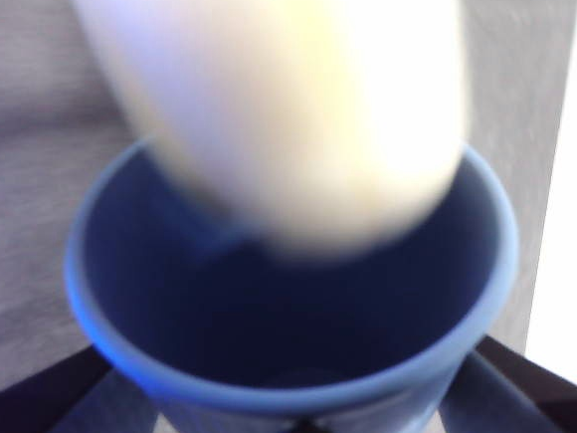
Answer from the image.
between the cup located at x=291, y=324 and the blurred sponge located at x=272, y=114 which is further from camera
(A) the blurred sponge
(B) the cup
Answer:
B
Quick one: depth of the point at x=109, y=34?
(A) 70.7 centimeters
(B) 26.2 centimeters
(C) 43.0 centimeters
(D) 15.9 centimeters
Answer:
D
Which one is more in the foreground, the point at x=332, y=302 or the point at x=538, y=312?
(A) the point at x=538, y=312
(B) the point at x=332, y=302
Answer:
B
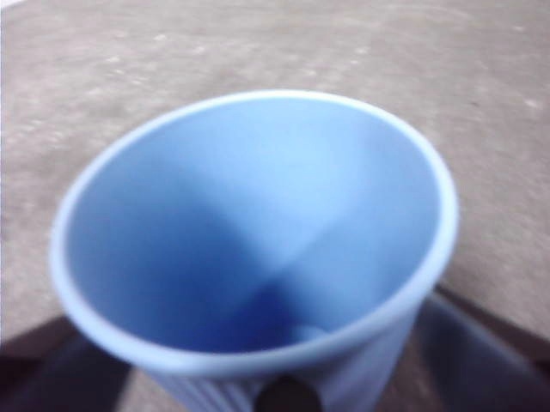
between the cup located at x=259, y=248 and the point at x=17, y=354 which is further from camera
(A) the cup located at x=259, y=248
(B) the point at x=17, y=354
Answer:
A
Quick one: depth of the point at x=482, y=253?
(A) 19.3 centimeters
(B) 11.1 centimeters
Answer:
A
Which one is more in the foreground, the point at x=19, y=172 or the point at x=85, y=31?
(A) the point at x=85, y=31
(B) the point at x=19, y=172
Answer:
B
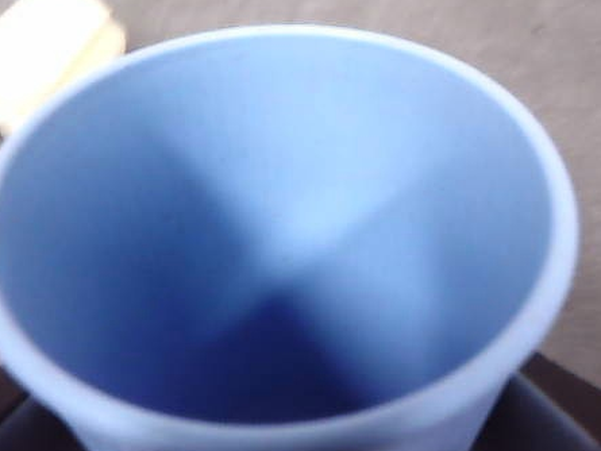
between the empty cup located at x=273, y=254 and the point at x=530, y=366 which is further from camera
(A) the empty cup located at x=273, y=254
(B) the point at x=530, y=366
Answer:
A
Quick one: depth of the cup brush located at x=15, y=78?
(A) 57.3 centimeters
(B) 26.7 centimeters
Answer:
B
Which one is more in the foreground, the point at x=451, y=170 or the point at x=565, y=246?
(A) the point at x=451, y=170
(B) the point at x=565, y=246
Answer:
B
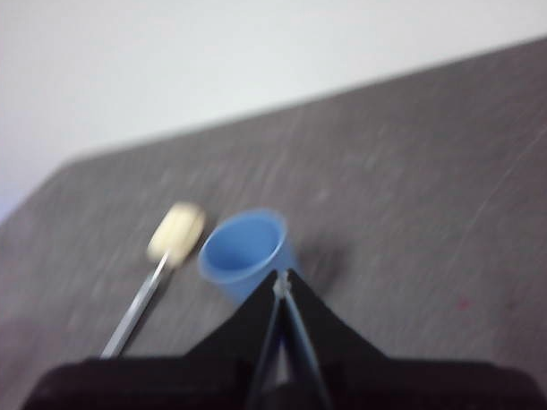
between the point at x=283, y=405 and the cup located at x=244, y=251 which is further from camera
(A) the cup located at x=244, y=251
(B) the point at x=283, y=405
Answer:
A
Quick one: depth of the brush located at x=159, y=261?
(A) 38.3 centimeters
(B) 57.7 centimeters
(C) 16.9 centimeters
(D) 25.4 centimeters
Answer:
B
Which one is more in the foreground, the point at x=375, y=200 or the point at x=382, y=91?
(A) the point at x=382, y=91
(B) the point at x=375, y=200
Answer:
B
